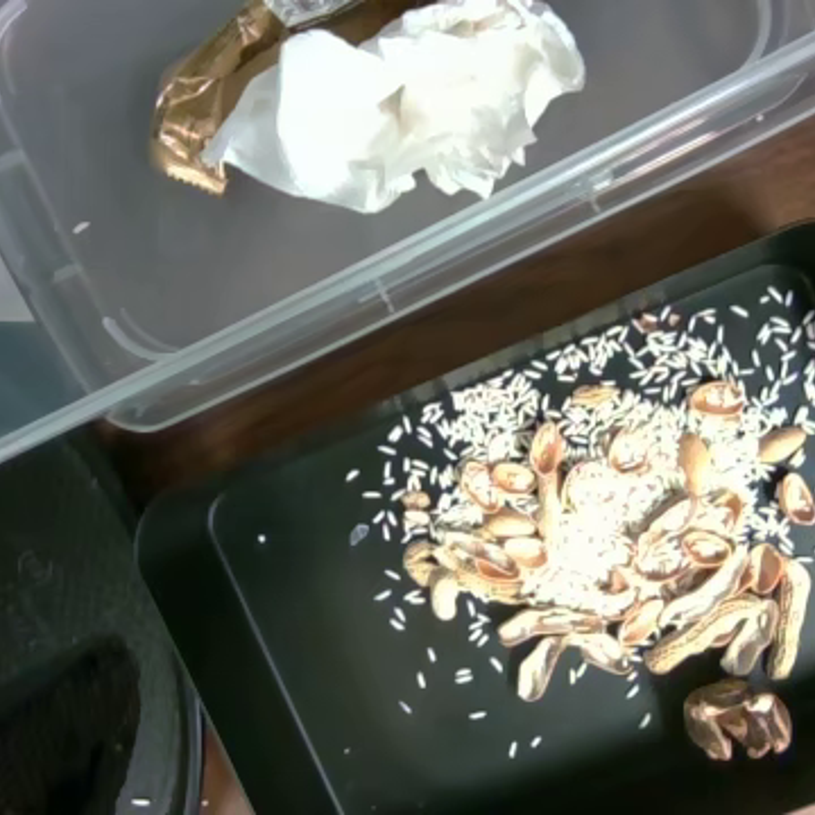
how far is the hand from the white tissue at pixel (424,114) at the finger tips
171 millimeters
how far is the hand from the foil wrapper at pixel (207,103) at the finger tips
220 millimeters
